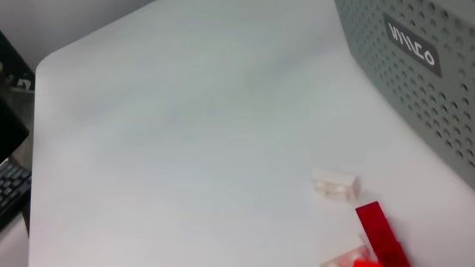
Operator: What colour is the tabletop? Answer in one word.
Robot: White
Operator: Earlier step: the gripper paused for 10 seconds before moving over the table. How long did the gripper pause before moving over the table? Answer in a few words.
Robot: 10 seconds
Operator: The white block seen at 336,184, length end to end? I need it in cm. No need to be exact. Just the number.
Robot: 3
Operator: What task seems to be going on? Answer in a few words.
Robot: Probably sorting small blocks
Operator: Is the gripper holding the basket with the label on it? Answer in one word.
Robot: No
